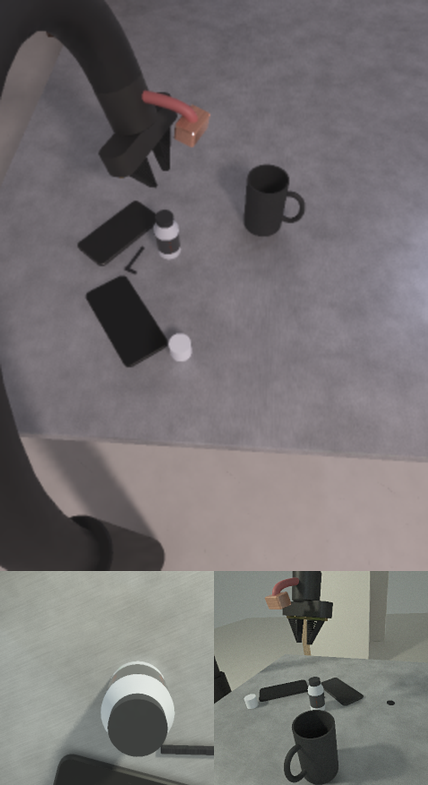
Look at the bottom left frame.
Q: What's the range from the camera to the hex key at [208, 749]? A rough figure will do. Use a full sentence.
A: The hex key at [208, 749] lies at roughly 11 in from the camera.
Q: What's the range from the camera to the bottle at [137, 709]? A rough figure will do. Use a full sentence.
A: The bottle at [137, 709] lies at roughly 7 in from the camera.
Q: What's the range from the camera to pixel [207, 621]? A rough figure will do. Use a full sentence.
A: Pixel [207, 621] lies at roughly 11 in from the camera.
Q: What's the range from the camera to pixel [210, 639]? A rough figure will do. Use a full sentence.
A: Pixel [210, 639] lies at roughly 11 in from the camera.
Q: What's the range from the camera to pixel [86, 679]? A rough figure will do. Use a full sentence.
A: Pixel [86, 679] lies at roughly 11 in from the camera.
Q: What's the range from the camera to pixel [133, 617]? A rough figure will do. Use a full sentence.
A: Pixel [133, 617] lies at roughly 11 in from the camera.
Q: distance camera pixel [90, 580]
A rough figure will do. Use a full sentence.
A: Seen from the camera, pixel [90, 580] lies at a depth of 11 in.
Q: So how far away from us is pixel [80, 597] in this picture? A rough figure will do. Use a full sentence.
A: Measured from the camera, pixel [80, 597] is 11 in away.
